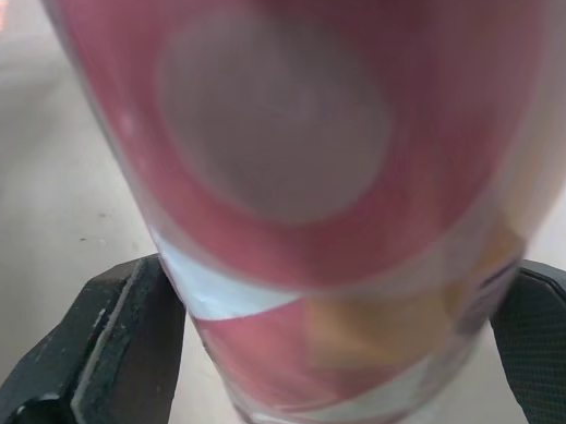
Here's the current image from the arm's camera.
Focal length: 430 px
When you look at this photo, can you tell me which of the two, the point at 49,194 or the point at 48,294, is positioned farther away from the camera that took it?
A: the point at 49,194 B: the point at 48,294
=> A
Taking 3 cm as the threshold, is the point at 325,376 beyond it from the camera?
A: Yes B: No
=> A
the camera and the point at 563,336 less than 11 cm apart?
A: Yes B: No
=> A
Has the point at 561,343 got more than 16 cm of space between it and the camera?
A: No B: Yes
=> A
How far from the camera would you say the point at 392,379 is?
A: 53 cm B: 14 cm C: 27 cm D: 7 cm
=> D
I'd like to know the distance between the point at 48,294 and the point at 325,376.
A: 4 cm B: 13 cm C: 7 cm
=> B
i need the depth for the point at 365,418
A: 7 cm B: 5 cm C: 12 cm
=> A
